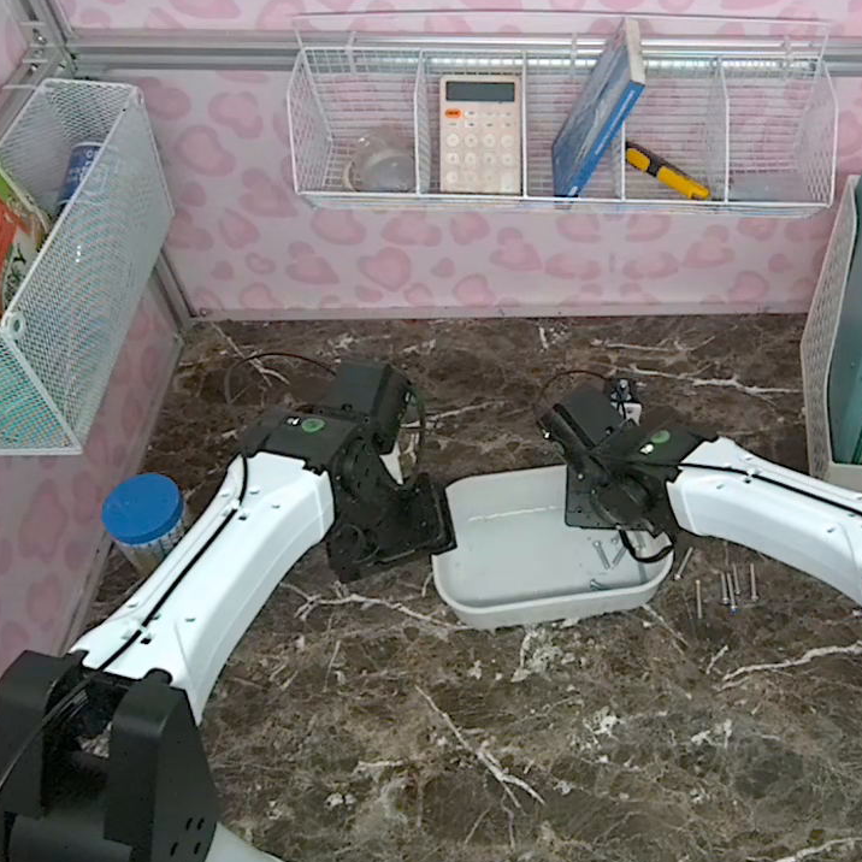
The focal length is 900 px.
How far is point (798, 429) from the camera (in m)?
1.10
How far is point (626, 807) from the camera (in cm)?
83.1
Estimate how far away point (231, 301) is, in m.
1.26
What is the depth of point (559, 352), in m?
1.19
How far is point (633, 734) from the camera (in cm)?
86.9
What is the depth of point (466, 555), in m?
1.00
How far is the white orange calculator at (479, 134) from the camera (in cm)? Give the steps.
Edges: (479, 75), (479, 194)
Actual span ≈ 12.5 cm
Span in pixels = 194 − 75 = 119 px
Depth = focal length × actual span / span in pixels = 900 × 12.5 / 119 = 94.5 cm
